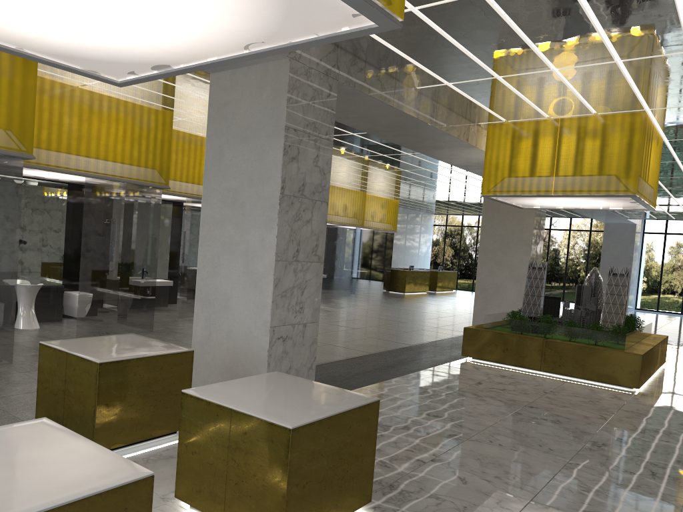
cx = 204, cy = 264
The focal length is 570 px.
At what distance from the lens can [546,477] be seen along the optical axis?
697cm

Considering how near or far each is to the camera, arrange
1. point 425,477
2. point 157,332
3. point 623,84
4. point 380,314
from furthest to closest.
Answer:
point 380,314 > point 157,332 > point 623,84 > point 425,477

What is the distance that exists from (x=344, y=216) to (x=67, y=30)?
27914 mm

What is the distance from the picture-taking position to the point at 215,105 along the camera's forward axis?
30.8 feet

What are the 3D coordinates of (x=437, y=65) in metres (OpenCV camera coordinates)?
(4.07, -3.45, 9.88)

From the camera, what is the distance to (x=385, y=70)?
10.3 meters

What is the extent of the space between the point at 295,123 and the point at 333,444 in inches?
203

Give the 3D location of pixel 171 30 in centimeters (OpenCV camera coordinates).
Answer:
(-23, -175, 424)

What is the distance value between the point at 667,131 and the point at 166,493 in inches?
573

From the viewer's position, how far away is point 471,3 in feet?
24.2

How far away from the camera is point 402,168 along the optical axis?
2220 centimetres

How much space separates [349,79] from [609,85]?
4.94 metres

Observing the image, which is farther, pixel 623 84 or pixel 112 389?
pixel 623 84

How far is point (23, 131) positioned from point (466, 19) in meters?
7.43

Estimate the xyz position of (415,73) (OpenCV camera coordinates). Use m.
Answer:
(3.89, -3.49, 10.40)

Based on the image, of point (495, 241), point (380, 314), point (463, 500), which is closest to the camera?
point (463, 500)

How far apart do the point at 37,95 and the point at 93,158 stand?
1910 mm

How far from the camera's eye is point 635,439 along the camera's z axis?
882 centimetres

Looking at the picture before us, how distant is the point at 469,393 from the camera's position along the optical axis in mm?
11036

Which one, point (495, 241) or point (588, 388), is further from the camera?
point (495, 241)

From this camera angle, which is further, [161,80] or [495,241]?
[495,241]

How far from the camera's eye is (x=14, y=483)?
3.24 meters

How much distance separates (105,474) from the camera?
3.44 m
